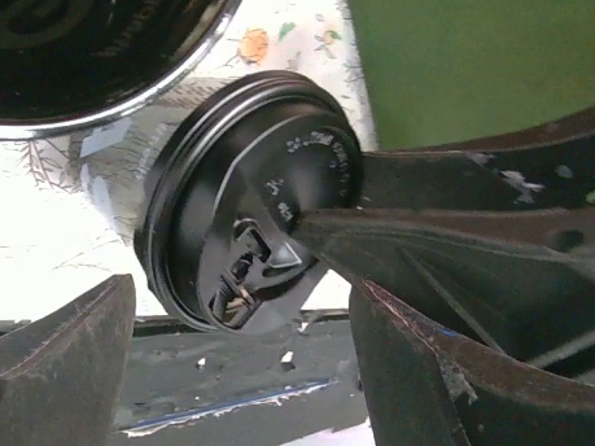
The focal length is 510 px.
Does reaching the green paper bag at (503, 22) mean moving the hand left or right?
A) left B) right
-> B
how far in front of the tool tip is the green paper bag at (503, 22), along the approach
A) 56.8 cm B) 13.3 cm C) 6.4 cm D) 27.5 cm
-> B
